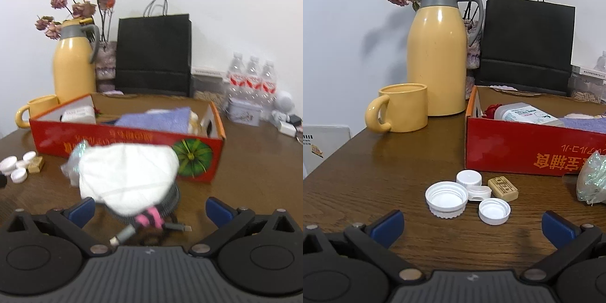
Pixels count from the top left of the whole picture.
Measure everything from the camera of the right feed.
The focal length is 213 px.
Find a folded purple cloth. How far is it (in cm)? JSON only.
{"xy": [599, 125], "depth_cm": 32.2}
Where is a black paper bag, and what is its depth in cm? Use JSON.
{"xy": [527, 41], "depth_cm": 49.8}
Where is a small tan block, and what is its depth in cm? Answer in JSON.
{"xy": [503, 189], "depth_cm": 22.1}
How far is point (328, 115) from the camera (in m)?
0.78
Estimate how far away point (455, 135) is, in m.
0.37
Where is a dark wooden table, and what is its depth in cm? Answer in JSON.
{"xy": [364, 173], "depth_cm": 25.3}
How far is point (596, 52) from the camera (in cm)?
56.4
